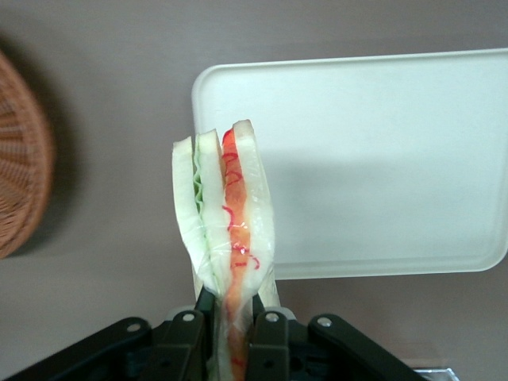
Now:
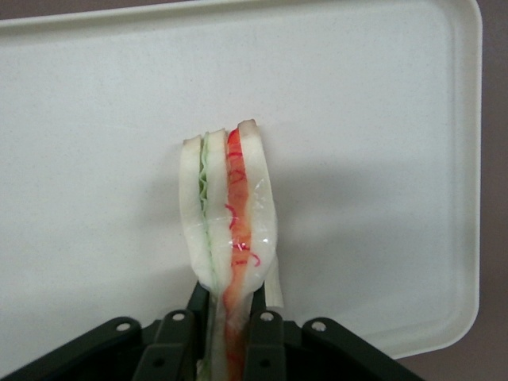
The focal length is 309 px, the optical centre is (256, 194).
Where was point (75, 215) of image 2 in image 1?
[287, 163]
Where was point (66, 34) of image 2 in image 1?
[304, 67]
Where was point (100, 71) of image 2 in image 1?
[316, 87]
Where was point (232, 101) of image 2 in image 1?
[383, 109]
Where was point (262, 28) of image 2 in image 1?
[408, 70]
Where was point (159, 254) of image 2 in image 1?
[325, 190]
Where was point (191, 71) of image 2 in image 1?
[364, 91]
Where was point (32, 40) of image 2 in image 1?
[287, 69]
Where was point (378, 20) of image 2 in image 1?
[478, 68]
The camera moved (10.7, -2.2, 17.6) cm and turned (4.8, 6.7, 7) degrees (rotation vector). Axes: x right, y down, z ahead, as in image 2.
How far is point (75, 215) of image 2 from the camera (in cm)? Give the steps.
Match in image 1: (287, 163)
Lens distortion: small
With the camera's turn undone = (287, 163) rotated by (-4.8, -6.7, -7) degrees = (248, 188)
Disparity in x = 248 - 75 = 173 px
Pixels from centre = 248 - 256 = -8 px
Depth = (focal length * move right - pixels from centre * move ahead) / disparity = (309 * 10.7 - (-8) * 17.6) / 173 = (3306.3 - (-140.8)) / 173 = 3447.1 / 173 = 19.9 cm
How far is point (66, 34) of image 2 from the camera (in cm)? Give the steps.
Match in image 1: (304, 67)
Lens distortion: small
With the camera's turn undone = (304, 67) rotated by (-4.8, -6.7, -7) degrees = (253, 95)
Disparity in x = 253 - 66 = 187 px
Pixels from centre = 253 - 256 = -3 px
Depth = (focal length * move right - pixels from centre * move ahead) / disparity = (309 * 10.7 - (-3) * 17.6) / 187 = (3306.3 - (-52.8)) / 187 = 3359.1 / 187 = 18.0 cm
